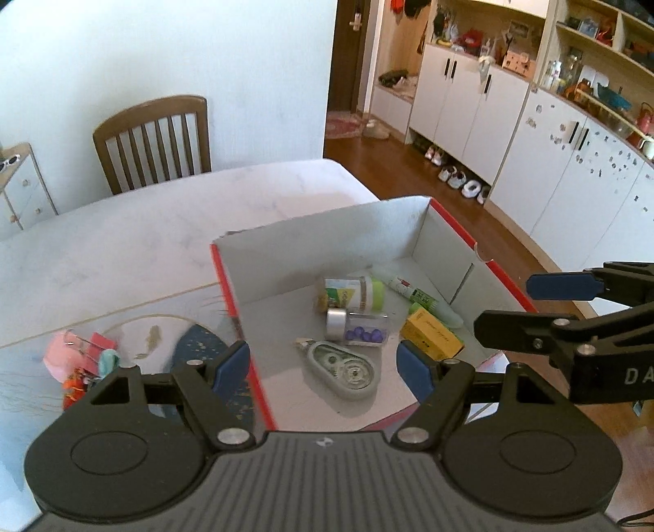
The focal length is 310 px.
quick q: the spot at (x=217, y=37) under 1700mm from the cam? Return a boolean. True
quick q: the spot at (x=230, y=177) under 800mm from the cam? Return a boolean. True
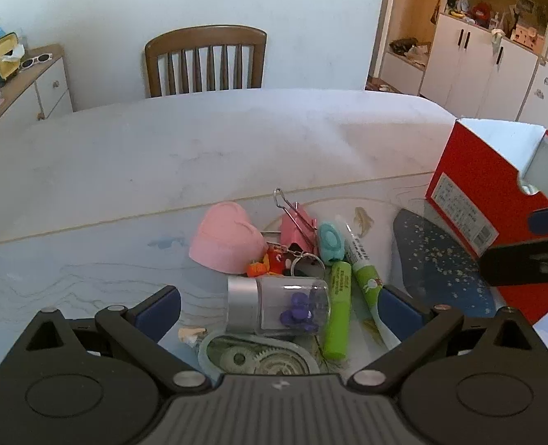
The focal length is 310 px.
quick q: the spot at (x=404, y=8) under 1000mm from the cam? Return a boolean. False
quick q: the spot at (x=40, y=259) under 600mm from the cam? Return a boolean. True
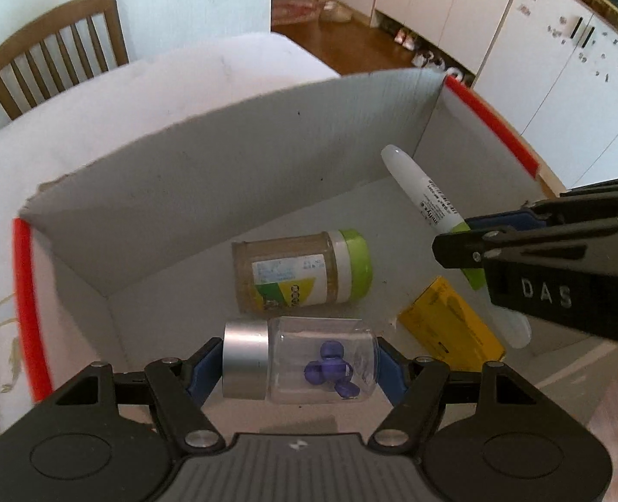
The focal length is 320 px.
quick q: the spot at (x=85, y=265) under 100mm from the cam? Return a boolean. False
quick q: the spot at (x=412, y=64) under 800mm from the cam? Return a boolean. False
